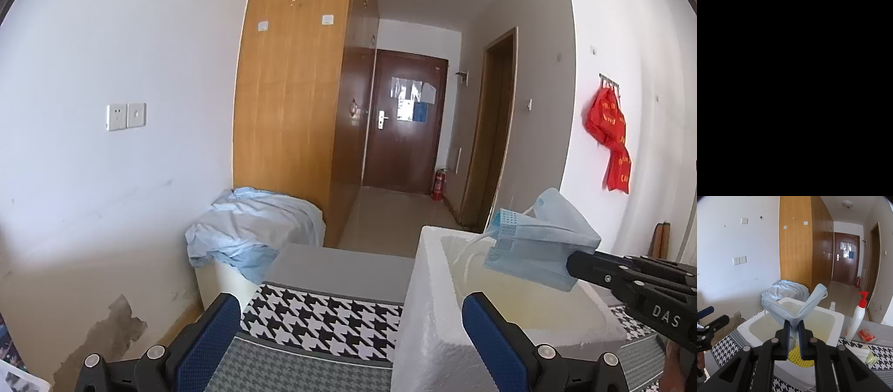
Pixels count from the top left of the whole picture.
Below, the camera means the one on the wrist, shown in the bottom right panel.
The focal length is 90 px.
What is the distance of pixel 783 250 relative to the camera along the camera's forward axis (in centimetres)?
141.7

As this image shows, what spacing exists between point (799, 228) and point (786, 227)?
23.7 centimetres

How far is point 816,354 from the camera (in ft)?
0.21

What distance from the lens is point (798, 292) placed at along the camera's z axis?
1.28 m

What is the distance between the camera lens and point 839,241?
2.85m

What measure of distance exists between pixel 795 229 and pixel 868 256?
2352mm

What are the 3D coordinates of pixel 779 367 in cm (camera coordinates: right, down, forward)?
(-2.0, 9.7, 9.3)

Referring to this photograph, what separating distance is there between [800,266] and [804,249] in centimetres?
27.3

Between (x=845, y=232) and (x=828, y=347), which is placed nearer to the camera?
(x=828, y=347)

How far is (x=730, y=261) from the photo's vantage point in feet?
2.62

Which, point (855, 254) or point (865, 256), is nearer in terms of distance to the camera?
point (865, 256)

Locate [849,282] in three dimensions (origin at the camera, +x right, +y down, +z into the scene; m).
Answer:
(2.186, -0.475, 3.250)

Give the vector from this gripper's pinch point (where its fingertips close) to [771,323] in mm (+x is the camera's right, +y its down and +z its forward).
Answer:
(-59, 31, 94)

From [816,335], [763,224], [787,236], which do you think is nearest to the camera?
[816,335]

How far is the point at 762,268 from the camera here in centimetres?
125.1

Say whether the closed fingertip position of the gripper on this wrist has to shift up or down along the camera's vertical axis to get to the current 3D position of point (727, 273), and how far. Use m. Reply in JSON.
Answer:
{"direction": "up", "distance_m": 0.277}

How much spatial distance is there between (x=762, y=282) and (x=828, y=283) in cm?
240.6

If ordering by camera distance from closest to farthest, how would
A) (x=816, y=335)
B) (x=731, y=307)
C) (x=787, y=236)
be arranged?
(x=816, y=335), (x=731, y=307), (x=787, y=236)

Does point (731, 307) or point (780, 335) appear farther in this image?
point (731, 307)

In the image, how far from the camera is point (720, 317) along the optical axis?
117 mm

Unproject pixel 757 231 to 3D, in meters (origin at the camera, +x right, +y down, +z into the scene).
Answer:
(-0.500, -0.858, 0.975)

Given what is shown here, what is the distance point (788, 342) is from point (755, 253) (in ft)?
4.14

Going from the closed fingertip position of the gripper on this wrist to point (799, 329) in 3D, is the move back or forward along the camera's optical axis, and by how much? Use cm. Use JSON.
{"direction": "back", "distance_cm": 3.0}

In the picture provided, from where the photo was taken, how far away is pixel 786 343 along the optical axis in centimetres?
7.3

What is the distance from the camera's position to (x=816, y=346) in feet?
0.22

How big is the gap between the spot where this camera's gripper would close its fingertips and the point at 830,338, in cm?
7.2

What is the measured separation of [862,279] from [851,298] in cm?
108.5
